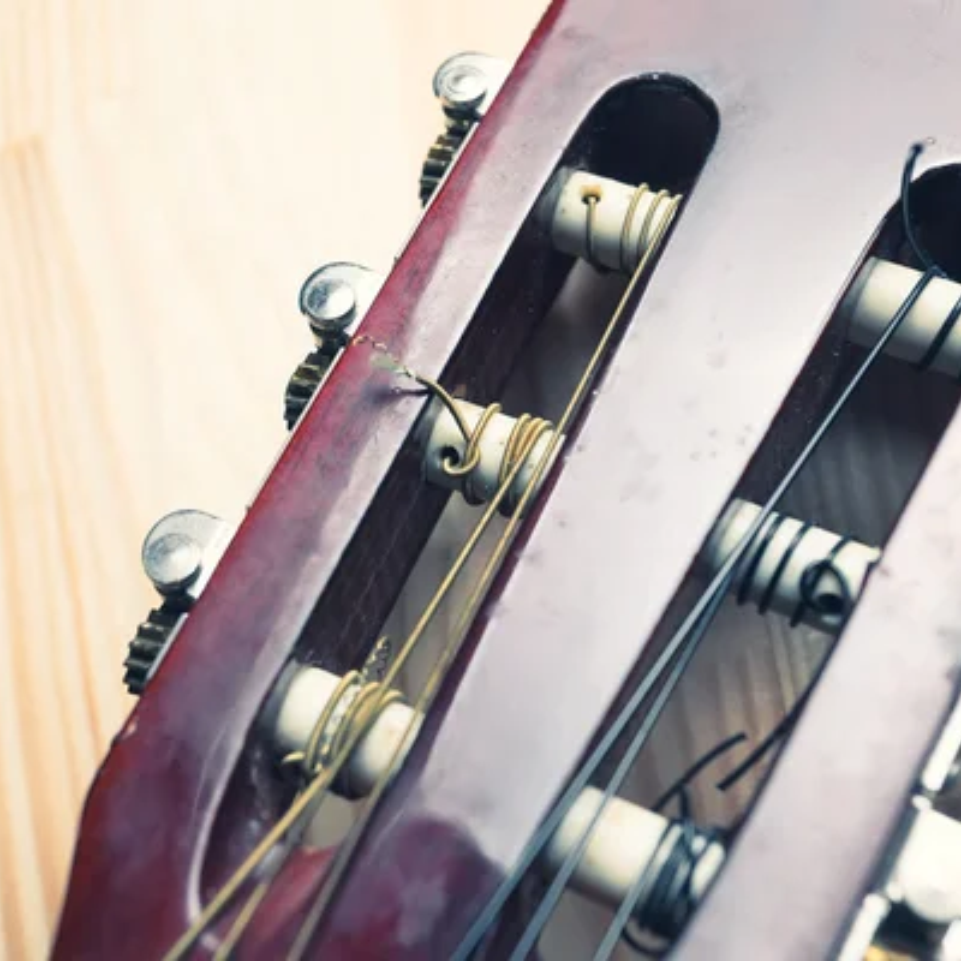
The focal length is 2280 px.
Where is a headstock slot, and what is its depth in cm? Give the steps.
Position in the image: (481, 371)
Endpoints: (200, 890), (669, 75)
Size in pixels = √((669 - 200)² + (890 - 75)²) = 940 px
Physical size ≈ 12.2 cm
Distance = focal length · physical size / size in pixels = 2280 · 12.2 / 940 = 29.6 cm
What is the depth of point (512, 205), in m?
0.289
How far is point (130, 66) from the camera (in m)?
0.388
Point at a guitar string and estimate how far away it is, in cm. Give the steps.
Position in the image: (431, 609)
Endpoints: (186, 954), (661, 190)
Size in pixels = √((661 - 186)² + (954 - 190)²) = 900 px
Physical size ≈ 10.2 cm
Distance = focal length · physical size / size in pixels = 2280 · 10.2 / 900 = 25.8 cm
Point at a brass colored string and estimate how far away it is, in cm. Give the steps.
Position in the image: (484, 580)
Endpoints: (289, 954), (678, 198)
Size in pixels = √((678 - 289)² + (954 - 198)²) = 850 px
Physical size ≈ 9.5 cm
Distance = focal length · physical size / size in pixels = 2280 · 9.5 / 850 = 25.5 cm
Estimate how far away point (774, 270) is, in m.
0.278
